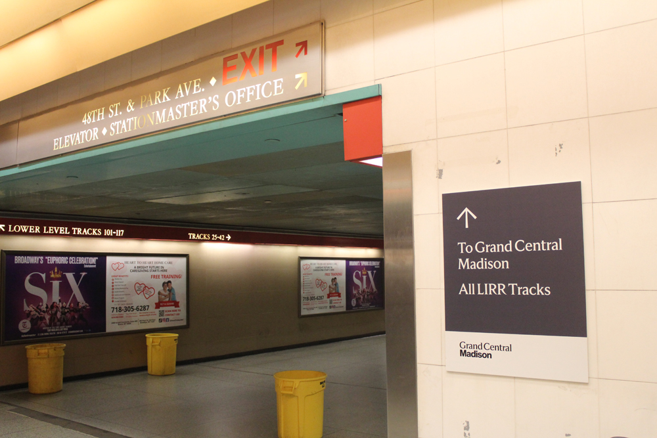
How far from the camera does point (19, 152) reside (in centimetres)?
529

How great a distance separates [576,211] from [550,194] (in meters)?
0.14

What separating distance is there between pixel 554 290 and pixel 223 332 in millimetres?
11448

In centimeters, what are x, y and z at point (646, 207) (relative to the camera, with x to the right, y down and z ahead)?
(140, -5, 233)

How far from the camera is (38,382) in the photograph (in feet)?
29.3

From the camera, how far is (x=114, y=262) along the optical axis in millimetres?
11047

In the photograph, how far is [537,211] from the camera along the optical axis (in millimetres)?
2572

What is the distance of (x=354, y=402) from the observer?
8062 mm

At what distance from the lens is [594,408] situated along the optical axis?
2393 millimetres

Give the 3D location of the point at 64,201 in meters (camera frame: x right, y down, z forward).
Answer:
(-4.30, -0.28, 8.59)

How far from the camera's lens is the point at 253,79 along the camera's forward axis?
138 inches

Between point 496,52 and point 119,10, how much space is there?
9.56 feet

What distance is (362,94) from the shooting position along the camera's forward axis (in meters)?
3.09

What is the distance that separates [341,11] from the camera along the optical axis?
3225 mm

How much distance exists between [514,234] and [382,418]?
17.1 feet

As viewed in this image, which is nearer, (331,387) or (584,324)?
(584,324)

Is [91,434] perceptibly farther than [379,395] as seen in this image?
No

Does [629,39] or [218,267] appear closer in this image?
[629,39]

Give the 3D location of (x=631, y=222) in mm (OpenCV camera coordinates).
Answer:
(1353, 15, 2357)

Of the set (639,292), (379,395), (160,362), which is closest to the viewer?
(639,292)

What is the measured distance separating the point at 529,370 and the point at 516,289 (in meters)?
0.39

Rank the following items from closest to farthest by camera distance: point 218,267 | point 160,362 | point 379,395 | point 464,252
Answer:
point 464,252 < point 379,395 < point 160,362 < point 218,267

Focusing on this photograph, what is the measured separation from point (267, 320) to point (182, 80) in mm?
10944
